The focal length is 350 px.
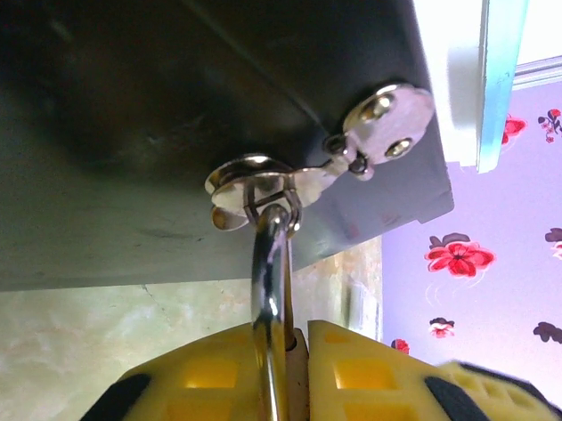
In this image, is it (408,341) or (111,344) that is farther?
(408,341)

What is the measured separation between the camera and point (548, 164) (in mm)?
654

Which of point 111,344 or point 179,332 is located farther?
point 179,332

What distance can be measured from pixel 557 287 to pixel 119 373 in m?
0.705

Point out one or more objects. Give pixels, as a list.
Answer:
- padlock [270,263]
- dark painted box [174,111]

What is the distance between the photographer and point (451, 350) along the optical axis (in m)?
0.638

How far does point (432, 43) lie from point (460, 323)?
577 millimetres

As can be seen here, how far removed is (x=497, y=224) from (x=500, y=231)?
0.048 feet

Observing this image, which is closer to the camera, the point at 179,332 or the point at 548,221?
the point at 179,332

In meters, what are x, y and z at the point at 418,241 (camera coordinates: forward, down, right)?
(0.719, 0.064, 0.282)

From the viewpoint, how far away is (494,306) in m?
0.627

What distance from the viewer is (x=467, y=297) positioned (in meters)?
0.650

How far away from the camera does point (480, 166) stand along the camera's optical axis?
14.76 inches

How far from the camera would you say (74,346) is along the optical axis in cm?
14.0

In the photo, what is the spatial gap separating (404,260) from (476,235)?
0.142 metres

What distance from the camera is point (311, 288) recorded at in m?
0.358

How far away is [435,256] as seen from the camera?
0.696 m

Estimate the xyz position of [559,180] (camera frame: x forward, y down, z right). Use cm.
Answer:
(63.8, -5.6, 51.3)
